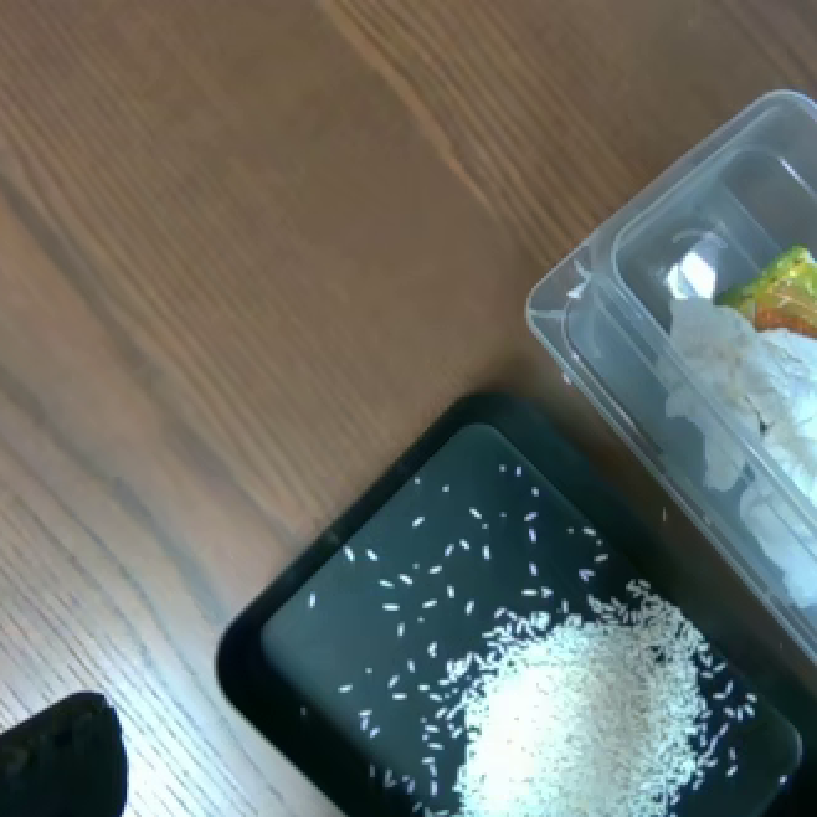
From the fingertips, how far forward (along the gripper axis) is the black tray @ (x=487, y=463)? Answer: 0.297 m more.
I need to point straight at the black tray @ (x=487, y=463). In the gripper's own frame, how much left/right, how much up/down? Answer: It's 0.007 m to the right and 0.116 m down in the gripper's frame.
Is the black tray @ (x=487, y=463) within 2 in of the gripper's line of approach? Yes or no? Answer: No.
